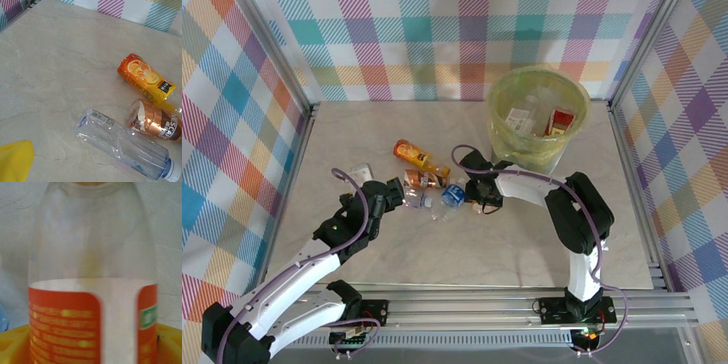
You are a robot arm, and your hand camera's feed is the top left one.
[INFO] TCP to the white cap located at column 173, row 172 along tool axis (centimeters): 8.2
[INFO] the white cap located at column 173, row 172 left/right of gripper: right
[INFO] the white cap located at column 173, row 172 up/down from approach axis (gripper frame) (centimeters): 13.9 down
